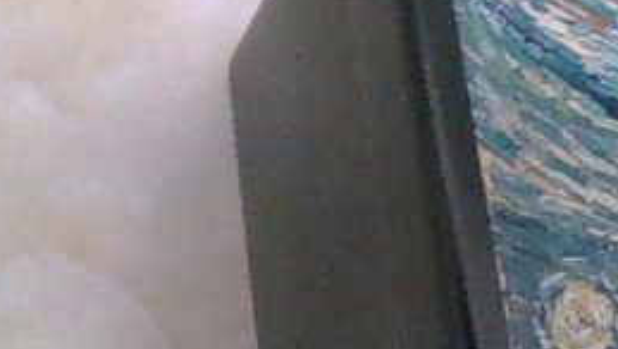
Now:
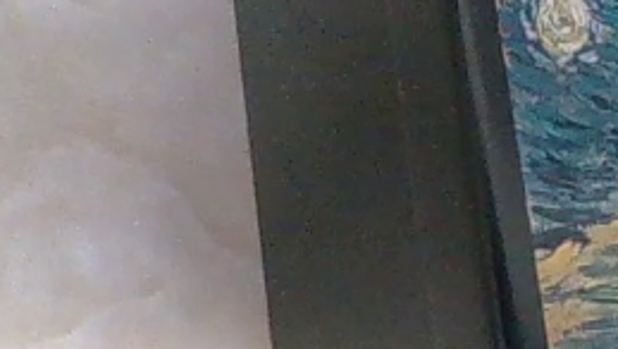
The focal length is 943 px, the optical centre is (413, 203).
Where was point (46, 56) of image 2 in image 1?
[24, 162]
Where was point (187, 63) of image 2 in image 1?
[169, 176]
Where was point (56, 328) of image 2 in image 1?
out of view
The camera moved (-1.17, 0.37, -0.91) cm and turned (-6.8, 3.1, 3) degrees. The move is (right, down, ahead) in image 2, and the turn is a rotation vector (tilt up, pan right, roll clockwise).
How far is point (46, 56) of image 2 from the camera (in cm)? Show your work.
In image 1: (24, 162)
Lens distortion: small
Corrected for the turn = (24, 162) rotated by (6.8, -3.1, -3) degrees = (-47, 69)
Disparity in x = -47 − 46 = -93 px
Pixels from centre = -47 − 413 = -460 px
Depth = (focal length × move right − pixels from centre × move ahead) / disparity = (943 × (-1.17) − (-460) × (-0.91)) / (-93) = (-1103.31 − 418.6) / (-93) = -1521.91 / (-93) = 16.4 cm
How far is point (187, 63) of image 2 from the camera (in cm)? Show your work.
In image 1: (169, 176)
Lens distortion: small
Corrected for the turn = (169, 176) rotated by (6.8, -3.1, -3) degrees = (107, 76)
Disparity in x = 107 − 187 = -80 px
Pixels from centre = 107 − 413 = -306 px
Depth = (focal length × move right − pixels from centre × move ahead) / disparity = (943 × (-1.17) − (-306) × (-0.91)) / (-80) = (-1103.31 − 278.46) / (-80) = -1381.77 / (-80) = 17.3 cm
